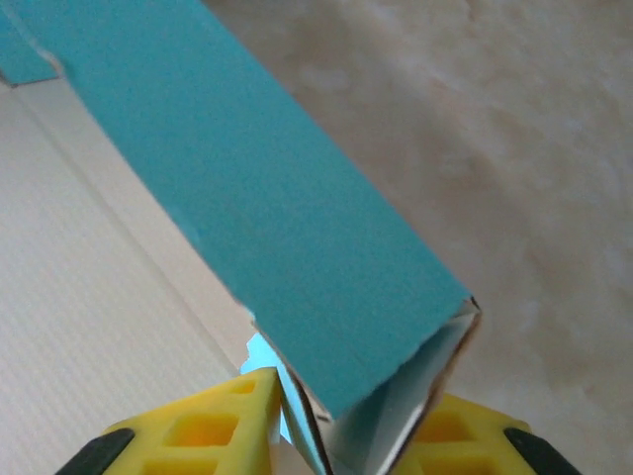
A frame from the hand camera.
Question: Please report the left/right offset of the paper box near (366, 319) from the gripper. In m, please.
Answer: Right 0.006 m

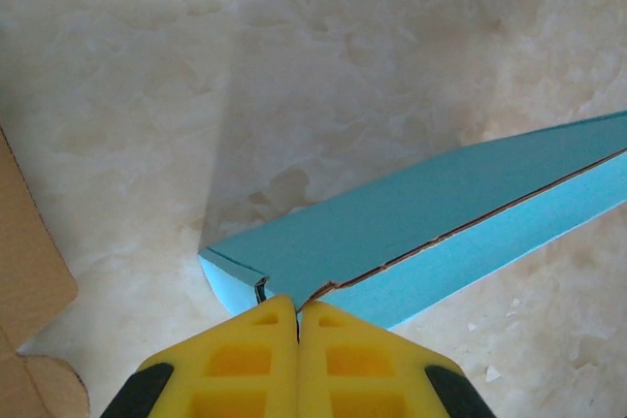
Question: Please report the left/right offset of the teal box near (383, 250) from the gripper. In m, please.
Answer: Right 0.025 m

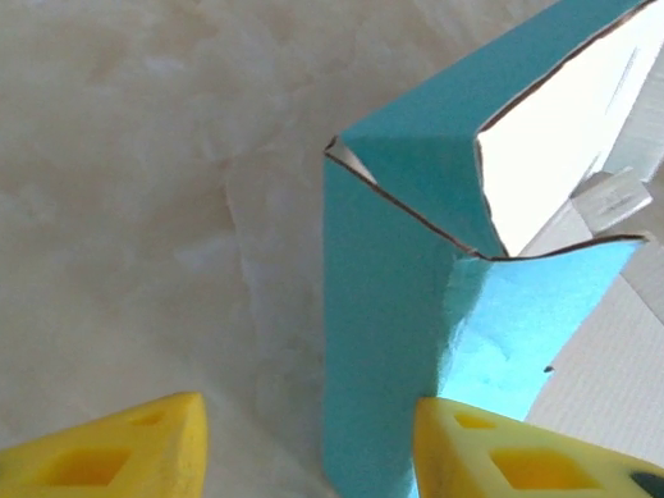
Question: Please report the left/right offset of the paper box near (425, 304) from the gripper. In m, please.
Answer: Right 0.018 m

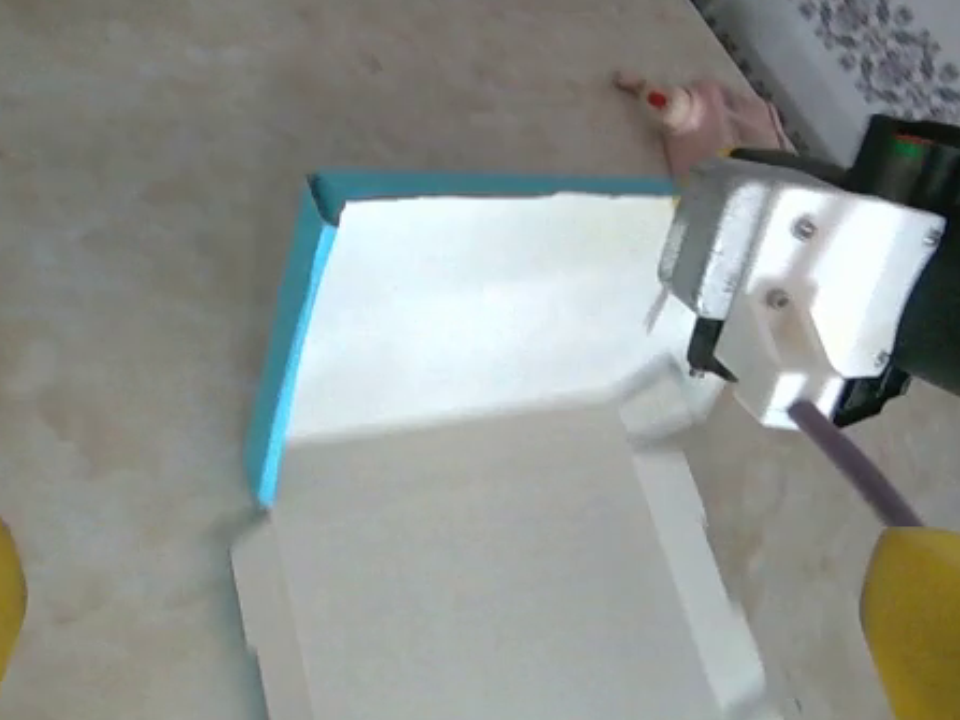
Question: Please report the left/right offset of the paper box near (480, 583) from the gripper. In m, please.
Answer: Right 0.017 m

